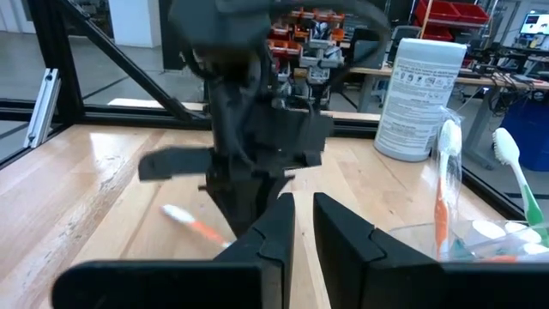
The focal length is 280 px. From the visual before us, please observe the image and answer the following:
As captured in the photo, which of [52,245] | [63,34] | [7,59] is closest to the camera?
[52,245]

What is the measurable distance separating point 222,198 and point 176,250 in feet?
0.326

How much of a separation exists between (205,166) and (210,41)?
84 millimetres

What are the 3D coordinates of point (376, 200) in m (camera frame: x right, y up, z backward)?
(0.148, -0.065, -0.408)

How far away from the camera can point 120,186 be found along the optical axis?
1.254ft

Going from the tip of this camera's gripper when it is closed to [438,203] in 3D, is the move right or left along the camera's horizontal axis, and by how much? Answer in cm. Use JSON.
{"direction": "right", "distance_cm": 13.0}

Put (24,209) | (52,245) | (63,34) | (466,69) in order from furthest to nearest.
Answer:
(466,69) > (63,34) > (24,209) > (52,245)

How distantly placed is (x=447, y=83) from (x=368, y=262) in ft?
1.679

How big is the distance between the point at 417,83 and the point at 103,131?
1.920 ft

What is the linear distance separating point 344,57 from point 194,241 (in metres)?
2.091

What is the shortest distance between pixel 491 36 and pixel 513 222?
5.688 meters

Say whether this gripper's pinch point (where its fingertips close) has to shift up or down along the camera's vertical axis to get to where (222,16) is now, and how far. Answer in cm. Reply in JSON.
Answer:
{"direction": "up", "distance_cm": 10.5}

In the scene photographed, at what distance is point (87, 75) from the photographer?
345.5 centimetres

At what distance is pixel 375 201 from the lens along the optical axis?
40.6 cm

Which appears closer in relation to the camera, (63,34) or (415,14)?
(63,34)

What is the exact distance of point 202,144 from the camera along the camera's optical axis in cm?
52.0

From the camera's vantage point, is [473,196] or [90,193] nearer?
[90,193]

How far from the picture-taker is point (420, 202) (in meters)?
0.411

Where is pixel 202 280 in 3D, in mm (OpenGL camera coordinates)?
(-9, -16, -35)

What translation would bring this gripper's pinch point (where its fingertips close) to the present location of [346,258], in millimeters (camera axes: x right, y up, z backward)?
(7, -7, 40)

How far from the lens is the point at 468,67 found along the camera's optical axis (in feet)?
7.855

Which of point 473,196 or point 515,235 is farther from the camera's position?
point 473,196

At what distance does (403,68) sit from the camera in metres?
0.483

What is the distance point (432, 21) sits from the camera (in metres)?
3.543

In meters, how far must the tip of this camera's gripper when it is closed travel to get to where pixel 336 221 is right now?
0.031

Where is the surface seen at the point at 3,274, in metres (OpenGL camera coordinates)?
(-0.248, -0.107, -0.250)

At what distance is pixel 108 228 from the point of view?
12.22 inches
